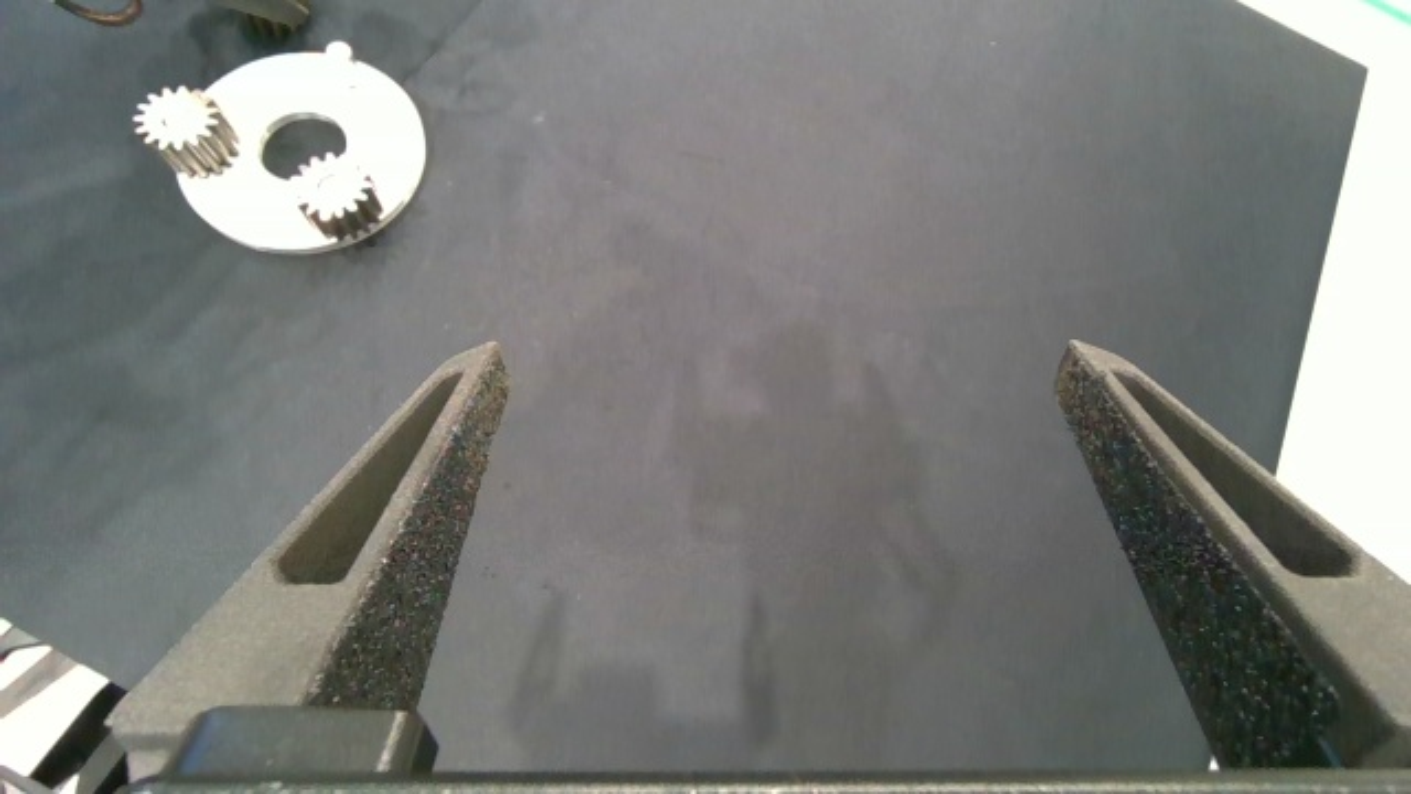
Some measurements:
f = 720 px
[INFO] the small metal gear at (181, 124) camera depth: 39.4 cm
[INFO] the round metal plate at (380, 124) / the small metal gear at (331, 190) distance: 6.6 cm
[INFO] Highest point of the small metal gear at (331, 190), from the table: 3.2 cm
